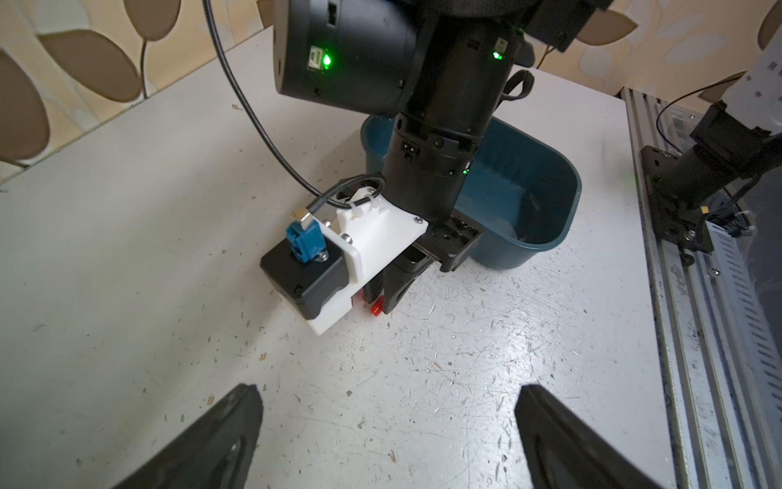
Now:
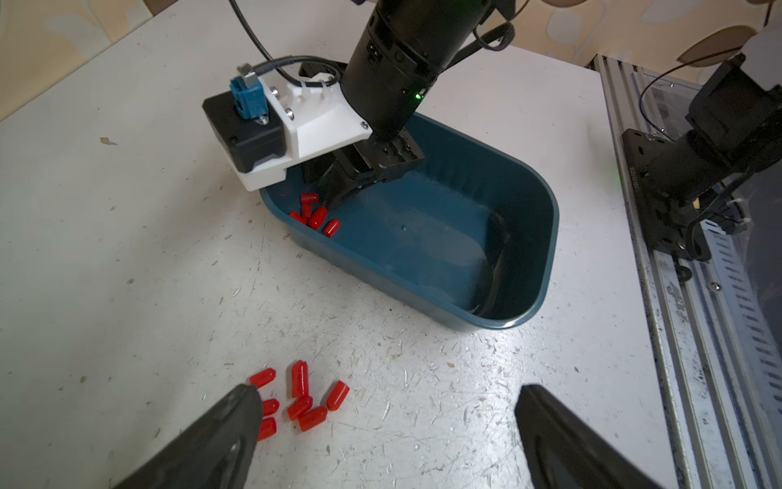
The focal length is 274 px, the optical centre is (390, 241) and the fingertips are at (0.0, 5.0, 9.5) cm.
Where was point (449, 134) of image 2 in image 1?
[498, 124]
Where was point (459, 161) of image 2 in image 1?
[503, 149]
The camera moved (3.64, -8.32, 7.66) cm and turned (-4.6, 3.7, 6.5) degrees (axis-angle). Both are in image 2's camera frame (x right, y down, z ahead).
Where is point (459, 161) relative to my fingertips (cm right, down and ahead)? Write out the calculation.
Same point in image 1: (503, 149)
Lens distortion: small
With the camera's turn undone = (503, 149) rotated by (4.6, -3.7, -6.5) degrees = (474, 115)
Shift in y = 115 - 161 = -46 px
Pixels from centre = 115 - 241 = -126 px
Depth = (focal length * move down - pixels from centre * move ahead) / shift = (274 * (-8.32) - (-126) * 7.66) / (-46) = (-2279.68 - (-965.16)) / (-46) = -1314.52 / (-46) = 28.6 cm
Right of the camera ~ 7.3 cm
Down from the camera ~ -7.8 cm
From the fingertips = (right, down, depth) - fingertips = (7.3, -7.8, 28.6) - (0.0, 5.0, 9.5) = (7.3, -12.8, 19.1) cm
Between the fingers? no
